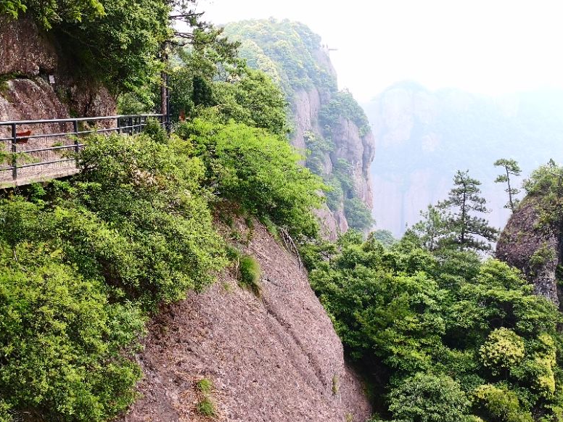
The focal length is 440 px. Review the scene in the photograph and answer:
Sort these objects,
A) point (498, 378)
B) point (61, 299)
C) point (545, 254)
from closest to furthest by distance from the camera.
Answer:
point (61, 299) → point (498, 378) → point (545, 254)

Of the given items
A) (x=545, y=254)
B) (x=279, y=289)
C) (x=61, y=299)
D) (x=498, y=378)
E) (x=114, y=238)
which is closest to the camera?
(x=61, y=299)

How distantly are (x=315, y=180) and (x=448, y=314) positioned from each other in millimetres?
9268

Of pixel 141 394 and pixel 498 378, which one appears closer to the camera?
pixel 141 394

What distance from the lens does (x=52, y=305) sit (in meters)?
4.65

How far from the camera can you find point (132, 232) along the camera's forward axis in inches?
264

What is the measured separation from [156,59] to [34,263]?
1128 cm

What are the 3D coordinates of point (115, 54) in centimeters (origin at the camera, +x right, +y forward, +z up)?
(-481, 1269, 460)

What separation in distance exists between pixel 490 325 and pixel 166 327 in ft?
54.5

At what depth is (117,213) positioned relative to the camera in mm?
6907

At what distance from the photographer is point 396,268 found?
20150 millimetres

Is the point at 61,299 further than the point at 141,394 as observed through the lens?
No

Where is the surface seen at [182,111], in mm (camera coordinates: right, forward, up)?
(-4026, 17952, 4154)

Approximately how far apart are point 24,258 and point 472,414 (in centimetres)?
1621

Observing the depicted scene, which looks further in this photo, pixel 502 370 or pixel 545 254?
pixel 545 254

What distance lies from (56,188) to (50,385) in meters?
3.81

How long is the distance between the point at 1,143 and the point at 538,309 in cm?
2026

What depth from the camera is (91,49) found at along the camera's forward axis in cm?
1290

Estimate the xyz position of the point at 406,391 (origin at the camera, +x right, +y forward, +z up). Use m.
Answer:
(4.35, 15.74, -6.11)

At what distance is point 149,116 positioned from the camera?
12.8 metres

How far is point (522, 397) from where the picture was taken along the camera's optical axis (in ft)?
55.0

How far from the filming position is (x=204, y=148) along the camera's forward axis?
1237 centimetres

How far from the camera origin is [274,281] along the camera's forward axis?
12.2m
